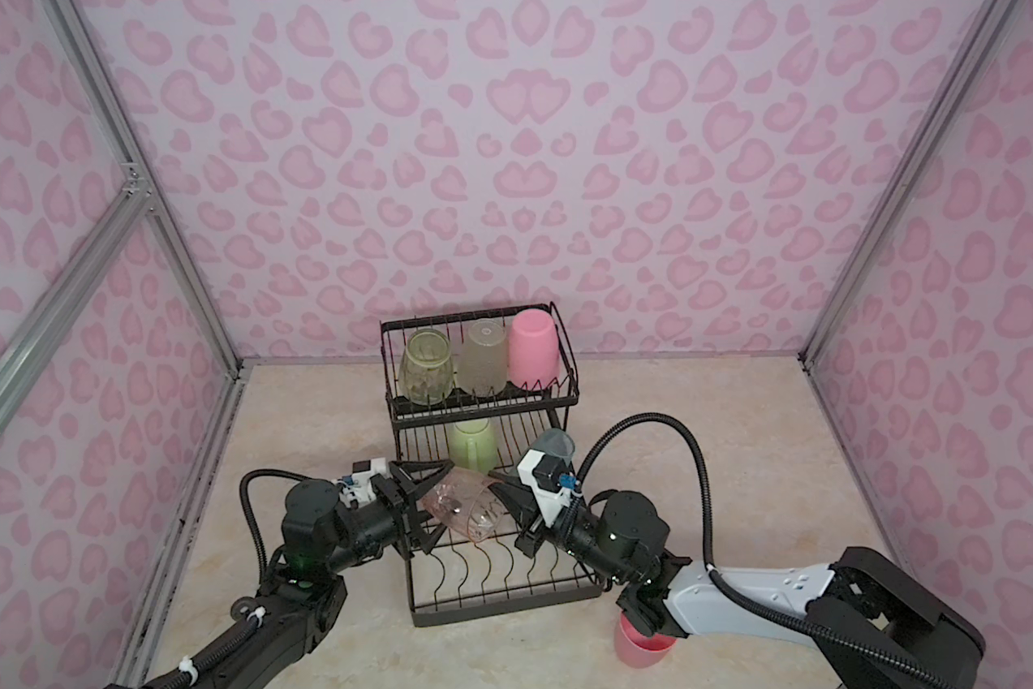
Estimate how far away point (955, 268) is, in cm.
89.7
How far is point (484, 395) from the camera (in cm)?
89.6
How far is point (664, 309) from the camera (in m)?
1.18
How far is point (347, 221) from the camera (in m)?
1.04
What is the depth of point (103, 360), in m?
0.89
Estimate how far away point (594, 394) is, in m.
1.19
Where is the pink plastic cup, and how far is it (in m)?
(533, 352), 0.878 m
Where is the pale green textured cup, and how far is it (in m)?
(481, 357), 0.872 m
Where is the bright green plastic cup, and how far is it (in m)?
(428, 375), 0.847 m
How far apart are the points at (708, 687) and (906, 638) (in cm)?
40.5
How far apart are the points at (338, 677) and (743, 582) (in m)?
0.57
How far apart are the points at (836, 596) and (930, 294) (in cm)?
68.8
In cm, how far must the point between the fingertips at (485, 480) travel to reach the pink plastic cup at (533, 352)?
21.3
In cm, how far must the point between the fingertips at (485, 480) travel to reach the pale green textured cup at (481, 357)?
19.2
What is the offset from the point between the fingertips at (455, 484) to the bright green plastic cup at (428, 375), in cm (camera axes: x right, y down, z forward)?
-4.2, -14.6, 5.4
